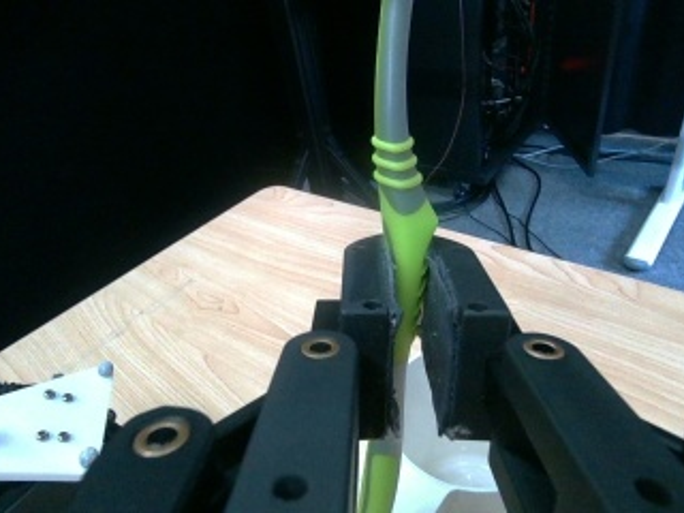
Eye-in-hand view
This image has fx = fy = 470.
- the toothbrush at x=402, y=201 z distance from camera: 0.094 m
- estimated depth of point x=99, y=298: 0.478 m
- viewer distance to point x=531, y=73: 1.754 m
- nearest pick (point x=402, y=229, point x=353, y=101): Point x=402, y=229
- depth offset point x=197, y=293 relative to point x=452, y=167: -1.146 m
